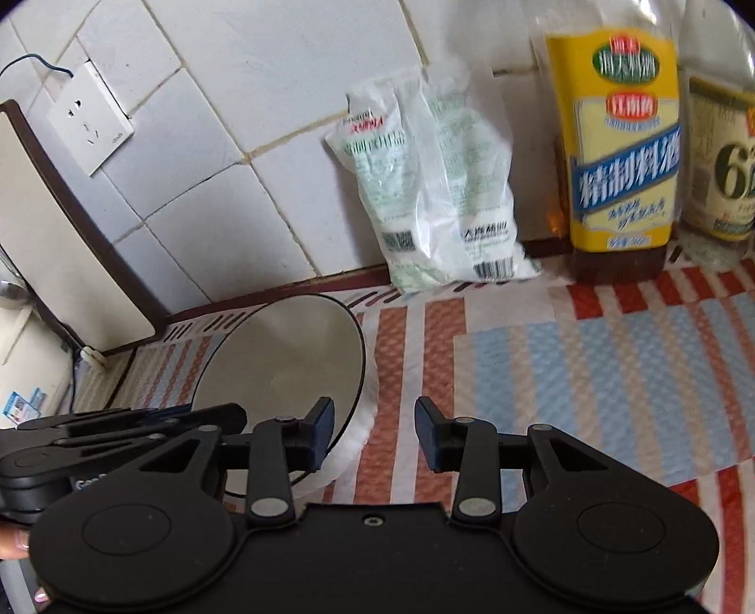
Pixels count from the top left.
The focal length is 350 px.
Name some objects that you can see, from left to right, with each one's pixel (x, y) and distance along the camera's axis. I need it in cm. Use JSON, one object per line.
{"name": "white panel", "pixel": [178, 141], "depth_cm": 22.7}
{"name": "white panel", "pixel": [226, 232], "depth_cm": 30.2}
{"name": "white panel", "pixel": [271, 69], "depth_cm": 18.2}
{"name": "white panel", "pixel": [320, 201], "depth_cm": 26.8}
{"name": "white plastic packet", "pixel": [428, 150], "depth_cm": 19.8}
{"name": "yellow label bottle", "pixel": [617, 91], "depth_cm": 10.6}

